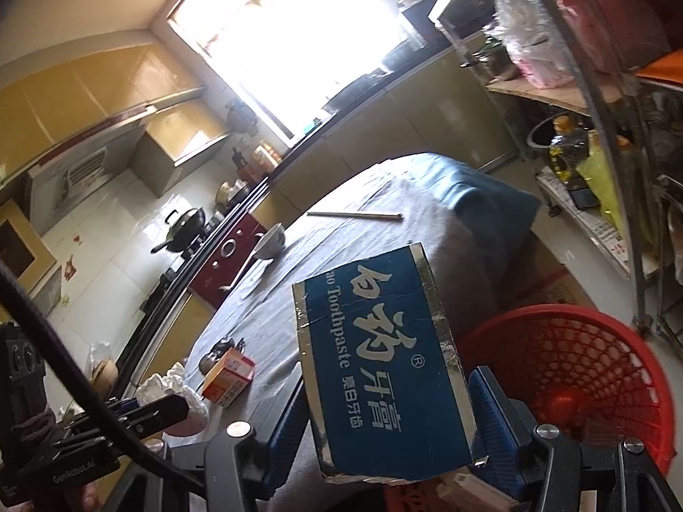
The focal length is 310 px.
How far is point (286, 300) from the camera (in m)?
0.533
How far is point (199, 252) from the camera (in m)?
1.112
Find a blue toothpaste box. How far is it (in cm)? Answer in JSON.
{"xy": [384, 375], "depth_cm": 10.4}
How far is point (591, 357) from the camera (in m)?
0.239
